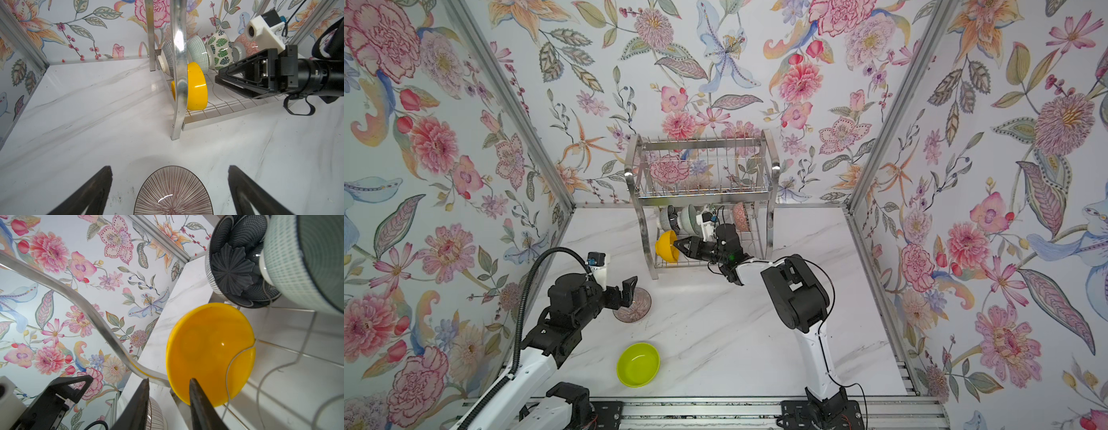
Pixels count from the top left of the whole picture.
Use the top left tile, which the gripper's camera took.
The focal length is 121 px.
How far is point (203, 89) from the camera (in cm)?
24.5
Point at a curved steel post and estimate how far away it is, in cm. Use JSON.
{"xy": [179, 74], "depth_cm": 18.0}
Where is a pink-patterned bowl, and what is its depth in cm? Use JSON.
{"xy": [245, 46], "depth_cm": 38.4}
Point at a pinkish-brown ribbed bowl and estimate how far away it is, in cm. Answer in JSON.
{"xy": [173, 193], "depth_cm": 22.2}
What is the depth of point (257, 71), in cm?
20.5
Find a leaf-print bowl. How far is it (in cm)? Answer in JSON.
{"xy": [219, 50], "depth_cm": 34.8}
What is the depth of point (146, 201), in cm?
19.9
